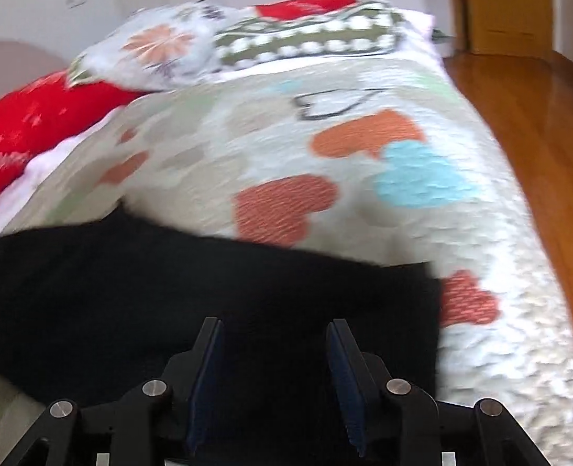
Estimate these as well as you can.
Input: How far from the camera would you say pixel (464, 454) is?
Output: ~2.3 in
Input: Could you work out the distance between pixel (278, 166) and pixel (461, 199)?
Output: ~6.8 in
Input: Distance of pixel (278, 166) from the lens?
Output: ~12.3 in
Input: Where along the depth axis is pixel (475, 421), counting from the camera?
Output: ~2.4 in
